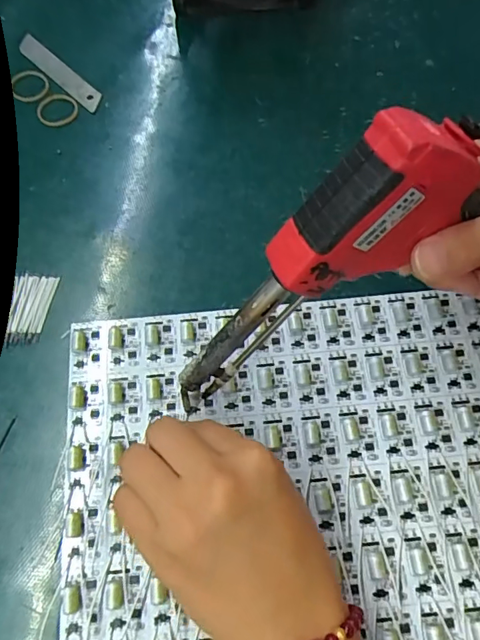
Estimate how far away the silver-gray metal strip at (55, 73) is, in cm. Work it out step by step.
Opposite edges: (21, 41), (98, 105)
Physical size: about 8.1 cm
Size in pixels = sqrt((98 - 21)^2 + (105 - 41)^2) = 100 px
Focal length: about 490 px
Distance = focal length * physical size / size in pixels = 490 * 8.1 / 100 = 39.7 cm
